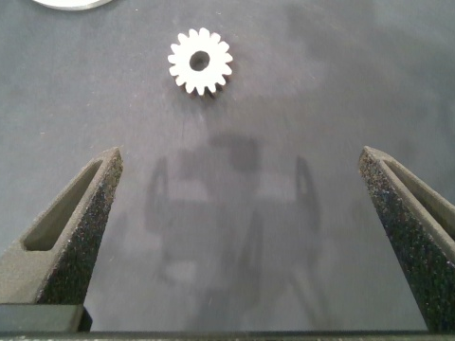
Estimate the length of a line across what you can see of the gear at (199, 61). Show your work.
Real span ≈ 4.2 cm
Edges: (173, 66), (232, 57)
Apparent span = √((232 - 173)² + (66 - 57)²) = 60 px
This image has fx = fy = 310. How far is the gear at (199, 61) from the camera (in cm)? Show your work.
Distance = focal length × real span / apparent span = 310 × 4.2 / 60 = 21.7 cm
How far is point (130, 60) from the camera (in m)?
0.230
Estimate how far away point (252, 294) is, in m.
0.240
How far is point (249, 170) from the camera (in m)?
0.232
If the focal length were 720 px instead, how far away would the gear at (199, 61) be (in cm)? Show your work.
Distance = focal length × real span / apparent span = 720 × 4.2 / 60 = 50.4 cm
